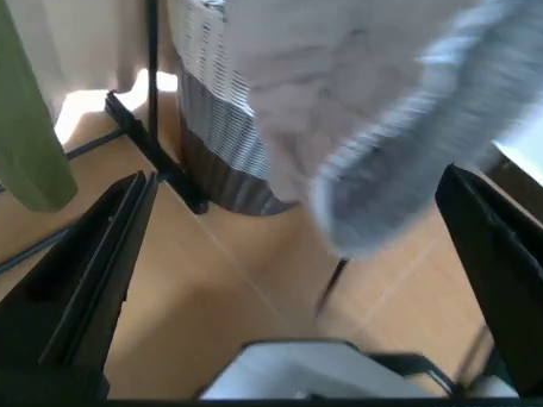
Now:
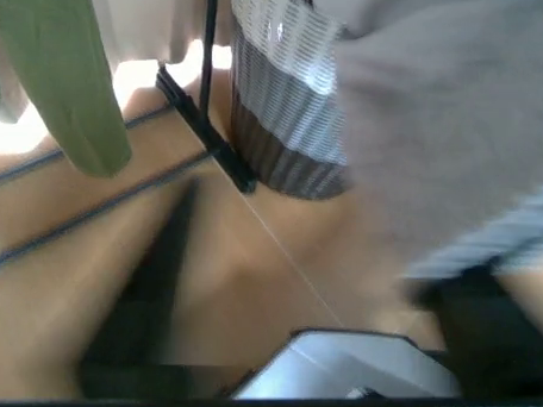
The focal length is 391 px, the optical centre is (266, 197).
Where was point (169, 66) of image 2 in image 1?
[118, 94]
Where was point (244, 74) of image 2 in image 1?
[188, 102]
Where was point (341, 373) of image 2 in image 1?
[287, 379]
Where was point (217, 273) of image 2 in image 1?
[172, 293]
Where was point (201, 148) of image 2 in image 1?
[153, 171]
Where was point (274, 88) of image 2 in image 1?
[216, 115]
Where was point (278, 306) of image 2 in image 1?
[233, 321]
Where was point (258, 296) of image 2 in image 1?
[214, 313]
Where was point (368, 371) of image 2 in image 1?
[312, 376]
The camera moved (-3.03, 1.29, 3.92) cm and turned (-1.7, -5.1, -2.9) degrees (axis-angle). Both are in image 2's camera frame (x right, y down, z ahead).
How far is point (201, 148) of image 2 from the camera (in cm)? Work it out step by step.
In image 1: (153, 171)
Lens distortion: small
Corrected for the turn = (153, 171) rotated by (1.7, 5.1, 2.9) degrees = (191, 155)
Disparity in x = 191 − 201 = -10 px
Pixels from centre = 191 − 266 = -75 px
Depth = (focal length × move right − pixels from centre × move ahead) ÷ disparity = (391 × (-3.03) − (-75) × 3.92) ÷ (-10) = (-1184.73 − (-294)) ÷ (-10) = -890.73 ÷ (-10) = 89.1 cm
